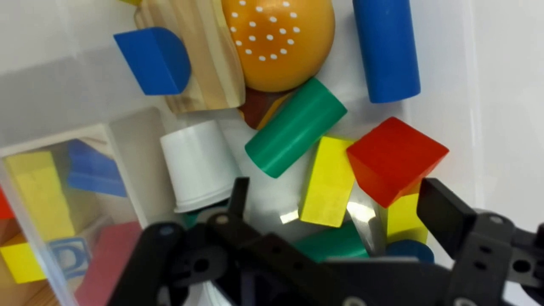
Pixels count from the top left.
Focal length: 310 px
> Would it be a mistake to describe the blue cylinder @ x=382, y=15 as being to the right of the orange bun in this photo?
no
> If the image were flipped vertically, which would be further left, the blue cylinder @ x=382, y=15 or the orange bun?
the orange bun
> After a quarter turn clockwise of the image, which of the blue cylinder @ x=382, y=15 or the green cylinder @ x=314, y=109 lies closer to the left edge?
the green cylinder
